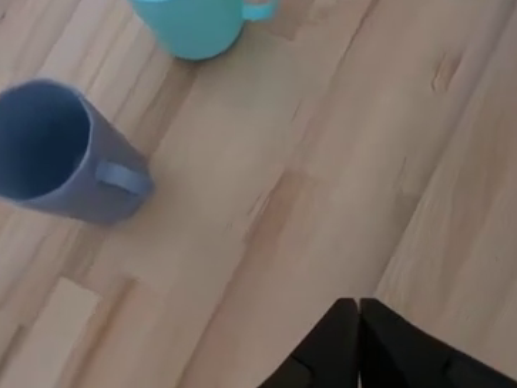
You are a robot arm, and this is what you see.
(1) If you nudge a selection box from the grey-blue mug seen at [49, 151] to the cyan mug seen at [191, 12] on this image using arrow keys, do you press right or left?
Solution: right
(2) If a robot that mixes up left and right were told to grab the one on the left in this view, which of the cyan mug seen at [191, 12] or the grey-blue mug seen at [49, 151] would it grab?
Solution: the cyan mug
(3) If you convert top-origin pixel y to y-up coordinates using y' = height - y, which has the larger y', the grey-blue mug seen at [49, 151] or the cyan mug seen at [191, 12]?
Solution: the cyan mug
